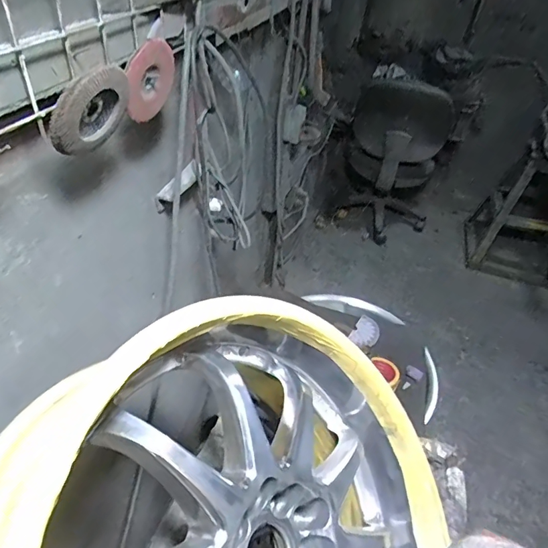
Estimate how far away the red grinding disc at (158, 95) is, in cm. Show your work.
Edges: (149, 39), (149, 120)
Physical size ≈ 9.5 cm
Size in the image = 120 - 39 = 81 px
Focal length ≈ 430 px
Depth = focal length * physical size / size in the image = 430 * 9.5 / 81 = 50.4 cm
